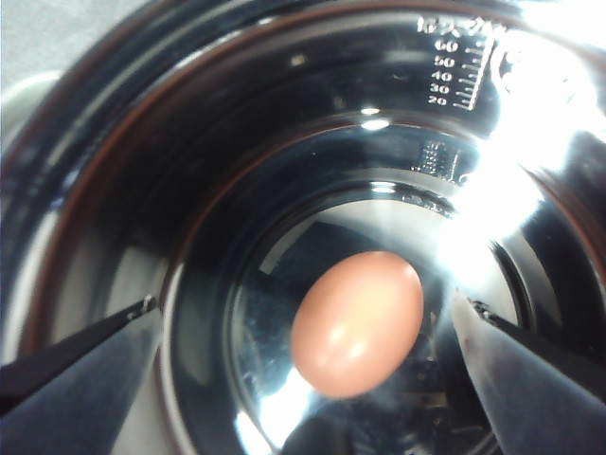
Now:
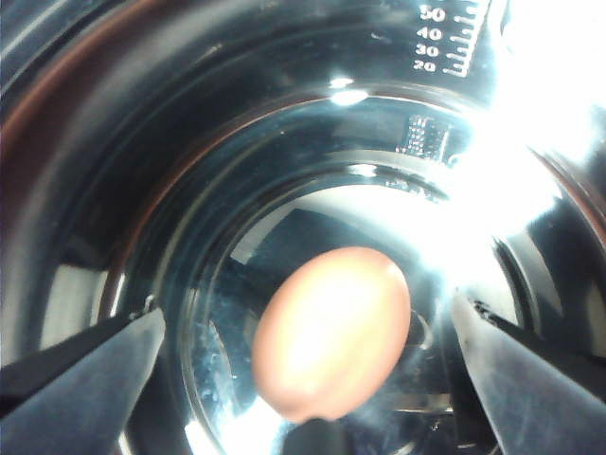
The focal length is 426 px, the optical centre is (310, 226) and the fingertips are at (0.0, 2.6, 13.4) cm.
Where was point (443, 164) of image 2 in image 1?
[454, 182]
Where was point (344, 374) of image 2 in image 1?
[366, 359]
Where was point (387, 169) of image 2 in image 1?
[404, 186]
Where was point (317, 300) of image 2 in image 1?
[344, 295]
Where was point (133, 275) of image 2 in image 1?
[188, 268]
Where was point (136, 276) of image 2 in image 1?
[190, 269]
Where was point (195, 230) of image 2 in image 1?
[239, 234]
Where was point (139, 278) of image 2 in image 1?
[192, 271]
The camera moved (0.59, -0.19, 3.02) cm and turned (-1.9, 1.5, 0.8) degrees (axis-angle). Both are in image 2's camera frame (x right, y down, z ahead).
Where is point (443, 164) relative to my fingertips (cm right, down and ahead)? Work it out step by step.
In image 1: (454, 182)
Lens distortion: small
With the camera's turn undone = (454, 182) rotated by (1.9, -1.5, -0.8) degrees = (442, 166)
Parallax in y = 166 - 164 = 2 px, too small to triangulate
Depth by eye ≈ 17.9 cm
Right of the camera = (x - centre x) · depth / focal length = (443 - 310) · 17.9 / 426 = 5.6 cm
Down from the camera = (y - centre y) · depth / focal length = (164 - 226) · 17.9 / 426 = -2.6 cm
From the fingertips = (right, down, depth) - fingertips = (5.6, -2.6, 17.9) - (0.0, 2.6, 13.4) = (5.6, -5.2, 4.5) cm
Would the fingertips close on that exact spot? no
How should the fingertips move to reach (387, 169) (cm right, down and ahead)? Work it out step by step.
In image 1: (404, 186)
Lens distortion: small
With the camera's turn undone = (404, 186) rotated by (1.9, -1.5, -0.8) degrees = (392, 171)
Parallax in x = 392 - 387 = 5 px, too small to triangulate
Depth by eye ≈ 19.5 cm
Right of the camera = (x - centre x) · depth / focal length = (387 - 310) · 19.5 / 426 = 3.5 cm
Down from the camera = (y - centre y) · depth / focal length = (169 - 226) · 19.5 / 426 = -2.6 cm
From the fingertips = (right, down, depth) - fingertips = (3.5, -2.6, 19.5) - (0.0, 2.6, 13.4) = (3.5, -5.2, 6.1) cm
Would the fingertips close on that exact spot? no
